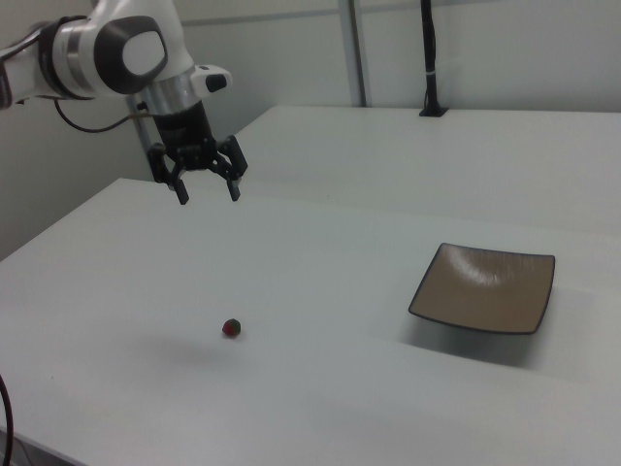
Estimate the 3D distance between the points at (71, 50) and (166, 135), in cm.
18.4
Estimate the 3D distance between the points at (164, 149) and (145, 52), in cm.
20.8
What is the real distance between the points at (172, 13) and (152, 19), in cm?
3.8
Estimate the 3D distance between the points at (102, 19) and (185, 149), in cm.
23.3
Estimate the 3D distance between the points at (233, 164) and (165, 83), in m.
0.156
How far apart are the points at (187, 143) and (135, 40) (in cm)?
18.2
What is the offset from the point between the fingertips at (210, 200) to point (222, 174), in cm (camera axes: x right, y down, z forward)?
2.8, -3.8, -5.0
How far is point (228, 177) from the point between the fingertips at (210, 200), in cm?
7.0
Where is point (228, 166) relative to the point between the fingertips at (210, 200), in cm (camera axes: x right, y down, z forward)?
3.5, -5.1, -3.7
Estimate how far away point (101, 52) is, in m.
0.698
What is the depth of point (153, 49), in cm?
74.3
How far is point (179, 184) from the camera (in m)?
0.951
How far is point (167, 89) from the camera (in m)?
0.811
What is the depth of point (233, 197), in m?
0.934
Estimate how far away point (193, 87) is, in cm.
83.1
